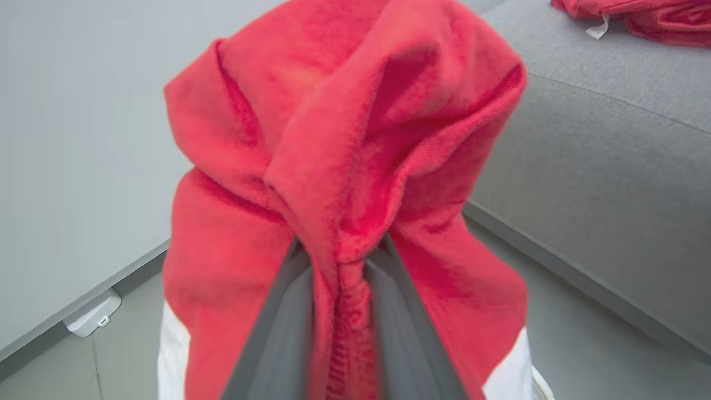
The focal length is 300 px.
Question: depth of pixel (565, 48)
(in centimeters) Tell me briefly.
Answer: Pixel (565, 48) sits about 33.9cm away.

Question: Say the depth of pixel (413, 122). (in centimeters) Tell me briefly.
Answer: I'd say 7.8cm.

Question: How far is it from pixel (41, 196) over to pixel (161, 122) (centimeters)? Tell me briefly.
Answer: Roughly 19.4cm in a straight line.

Question: Which has the lower depth value, pixel (643, 213) or pixel (434, 116)? Tell me briefly.
Answer: Pixel (434, 116) is closest.

Question: distance camera pixel (41, 196)
(in centimeters) Tell me briefly.
Answer: Approximately 40.4cm.

Question: How long would a straight line from pixel (56, 352) to pixel (643, 213) be (centimeters)? Tell me briefly.
Answer: Just about 92.9cm.

Question: What depth would a depth sensor at the camera report for pixel (161, 122) (centimeters)? Tell me briefly.
Answer: About 46.2cm from the camera.

Question: What's the camera depth reading for pixel (56, 352) (centimeters)? Tell me briefly.
Answer: Its depth is about 53.4cm.

